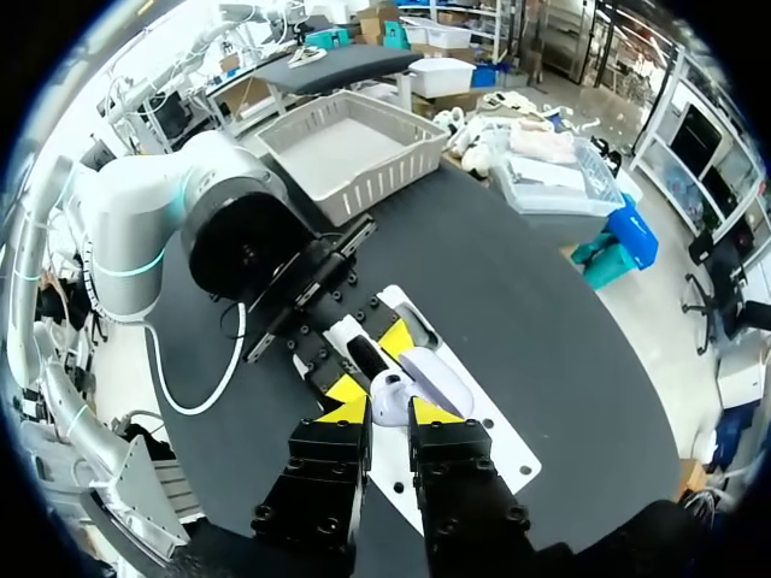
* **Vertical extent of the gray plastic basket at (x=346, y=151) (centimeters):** 8
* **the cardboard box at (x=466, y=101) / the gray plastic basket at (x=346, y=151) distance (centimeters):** 129
